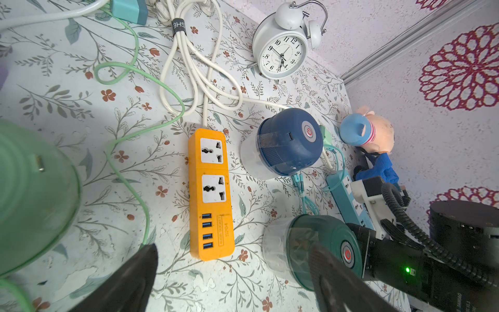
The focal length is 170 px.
Q: Which of the blue power strip seen at (342, 186) or the orange power strip seen at (210, 194) would come nearer the other if slid leftward in the camera's view?
a. the blue power strip
b. the orange power strip
A: a
Q: When the wrist drifts right in the image from above the blue power strip seen at (342, 186), is it going away from or toward the orange power strip seen at (210, 194)?
a. toward
b. away from
A: b
Q: Would `dist(the blue power strip seen at (342, 186)) > dist(the orange power strip seen at (210, 194))` evaluate to true, with dist measured from the camera?
a. no
b. yes
A: b
